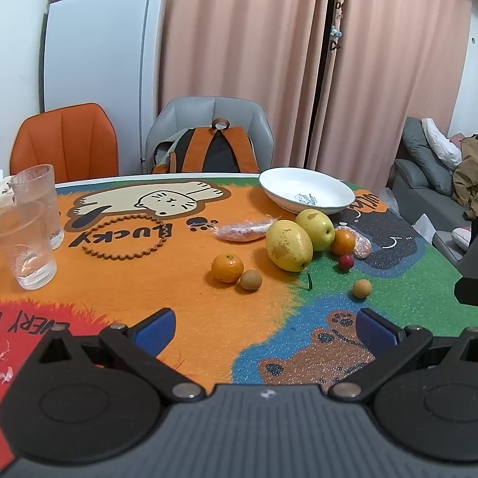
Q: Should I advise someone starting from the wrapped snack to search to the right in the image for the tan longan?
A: yes
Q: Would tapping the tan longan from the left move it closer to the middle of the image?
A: no
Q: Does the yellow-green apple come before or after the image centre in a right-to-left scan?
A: before
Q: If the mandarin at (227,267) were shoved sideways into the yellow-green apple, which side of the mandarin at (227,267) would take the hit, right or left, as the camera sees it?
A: right
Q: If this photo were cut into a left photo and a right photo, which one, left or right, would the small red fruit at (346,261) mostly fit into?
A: right
